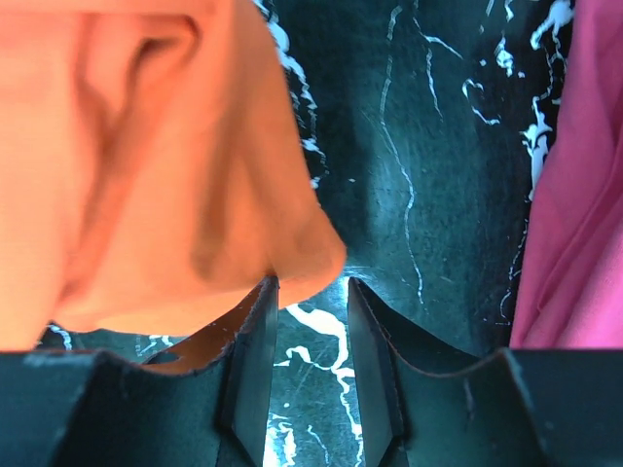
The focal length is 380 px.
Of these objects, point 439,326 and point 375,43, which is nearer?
point 375,43

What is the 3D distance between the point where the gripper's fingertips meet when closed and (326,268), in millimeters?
21

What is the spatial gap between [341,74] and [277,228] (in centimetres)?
6.9

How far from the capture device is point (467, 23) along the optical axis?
0.153 meters

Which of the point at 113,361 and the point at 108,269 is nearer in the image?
the point at 113,361

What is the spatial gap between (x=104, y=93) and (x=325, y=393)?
0.170 metres

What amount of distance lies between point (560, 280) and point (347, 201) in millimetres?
98

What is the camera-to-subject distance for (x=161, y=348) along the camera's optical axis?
0.192m

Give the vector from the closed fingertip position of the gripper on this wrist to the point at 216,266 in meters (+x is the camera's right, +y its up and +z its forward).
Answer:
(-0.037, 0.008, 0.001)

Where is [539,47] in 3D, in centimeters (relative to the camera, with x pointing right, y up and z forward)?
(9.3, 7.9, 15.6)

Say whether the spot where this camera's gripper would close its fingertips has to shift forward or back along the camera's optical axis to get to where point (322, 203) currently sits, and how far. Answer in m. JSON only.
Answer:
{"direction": "forward", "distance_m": 0.024}

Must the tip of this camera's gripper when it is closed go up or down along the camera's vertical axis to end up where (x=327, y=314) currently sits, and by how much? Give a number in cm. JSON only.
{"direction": "down", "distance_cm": 1.9}

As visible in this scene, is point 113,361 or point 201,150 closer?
point 113,361

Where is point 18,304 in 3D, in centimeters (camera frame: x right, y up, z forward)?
(-10.7, -2.4, 13.6)

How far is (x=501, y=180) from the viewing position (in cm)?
17.2

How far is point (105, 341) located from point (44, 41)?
14.4 cm

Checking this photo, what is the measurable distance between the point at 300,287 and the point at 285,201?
42mm

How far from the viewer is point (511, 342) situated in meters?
0.192

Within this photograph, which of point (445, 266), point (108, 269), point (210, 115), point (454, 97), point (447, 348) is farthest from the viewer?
point (445, 266)

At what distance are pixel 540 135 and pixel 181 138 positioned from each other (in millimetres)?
150

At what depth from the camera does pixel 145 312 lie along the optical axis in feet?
0.524

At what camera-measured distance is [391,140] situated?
166 millimetres

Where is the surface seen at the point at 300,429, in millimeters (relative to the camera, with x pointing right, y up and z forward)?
(-8, -106, 210)

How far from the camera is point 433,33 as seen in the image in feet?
0.505

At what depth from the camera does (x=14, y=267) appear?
0.128 meters

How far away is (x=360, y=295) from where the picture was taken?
0.122m

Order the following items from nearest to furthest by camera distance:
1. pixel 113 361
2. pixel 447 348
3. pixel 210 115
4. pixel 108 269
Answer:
pixel 113 361 < pixel 447 348 < pixel 210 115 < pixel 108 269
